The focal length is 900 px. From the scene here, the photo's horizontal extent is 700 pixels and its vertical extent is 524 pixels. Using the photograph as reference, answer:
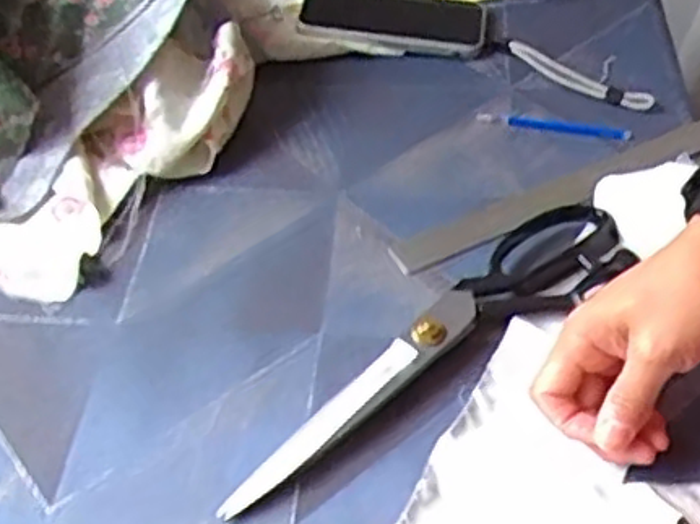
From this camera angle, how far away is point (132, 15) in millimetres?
651

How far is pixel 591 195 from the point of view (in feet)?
1.966

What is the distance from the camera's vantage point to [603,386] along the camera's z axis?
46.4cm

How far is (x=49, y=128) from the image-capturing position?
0.617 m

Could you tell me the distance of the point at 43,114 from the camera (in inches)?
24.14

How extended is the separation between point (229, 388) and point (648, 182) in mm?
310

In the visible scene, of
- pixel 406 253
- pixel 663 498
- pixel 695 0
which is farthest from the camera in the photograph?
pixel 695 0

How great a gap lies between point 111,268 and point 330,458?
205mm

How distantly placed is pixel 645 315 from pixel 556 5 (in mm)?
419

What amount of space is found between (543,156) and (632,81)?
0.110 meters

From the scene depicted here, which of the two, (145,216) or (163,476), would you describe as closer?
(163,476)

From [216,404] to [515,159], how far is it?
282 millimetres

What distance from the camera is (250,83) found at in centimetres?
67.0

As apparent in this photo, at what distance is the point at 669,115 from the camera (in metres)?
0.659

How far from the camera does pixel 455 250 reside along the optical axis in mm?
579

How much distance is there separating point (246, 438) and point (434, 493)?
107 millimetres

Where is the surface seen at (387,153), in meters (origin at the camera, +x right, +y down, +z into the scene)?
(0.027, -0.078, 0.645)

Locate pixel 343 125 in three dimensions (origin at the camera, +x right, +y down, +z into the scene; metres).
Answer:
(-0.005, -0.102, 0.676)

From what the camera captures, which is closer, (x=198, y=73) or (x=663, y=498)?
(x=663, y=498)

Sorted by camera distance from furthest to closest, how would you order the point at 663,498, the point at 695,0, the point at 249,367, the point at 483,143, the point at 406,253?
the point at 695,0 → the point at 483,143 → the point at 406,253 → the point at 249,367 → the point at 663,498

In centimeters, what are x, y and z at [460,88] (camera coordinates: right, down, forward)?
(8.6, -13.4, 69.6)

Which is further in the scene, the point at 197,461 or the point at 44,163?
the point at 44,163

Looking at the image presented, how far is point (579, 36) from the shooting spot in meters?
0.737
